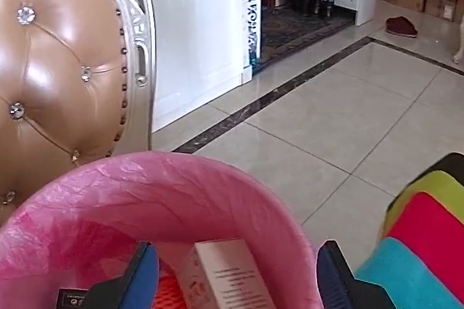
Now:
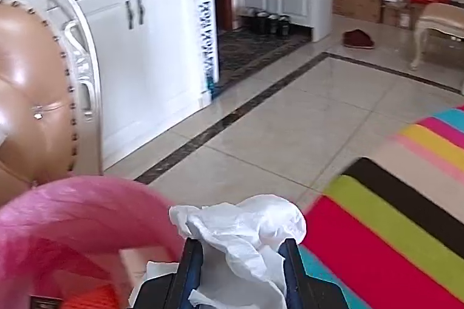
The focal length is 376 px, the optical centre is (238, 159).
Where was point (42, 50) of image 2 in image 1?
[95, 4]
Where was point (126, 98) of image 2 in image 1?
[166, 67]
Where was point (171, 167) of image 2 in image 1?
[209, 142]
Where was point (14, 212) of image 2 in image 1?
[64, 192]
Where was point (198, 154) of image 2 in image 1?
[238, 131]
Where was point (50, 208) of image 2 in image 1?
[108, 188]
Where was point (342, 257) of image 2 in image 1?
[451, 265]
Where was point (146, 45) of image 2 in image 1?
[191, 14]
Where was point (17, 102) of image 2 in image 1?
[63, 61]
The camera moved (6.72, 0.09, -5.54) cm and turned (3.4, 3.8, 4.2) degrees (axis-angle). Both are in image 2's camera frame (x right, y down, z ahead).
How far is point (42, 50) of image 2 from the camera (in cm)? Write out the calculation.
In image 1: (95, 4)
Lens distortion: too large to triangulate
Estimated depth ≈ 54.1 cm
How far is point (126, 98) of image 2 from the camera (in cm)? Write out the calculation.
In image 1: (166, 67)
Lens distortion: too large to triangulate
Estimated depth ≈ 164.5 cm
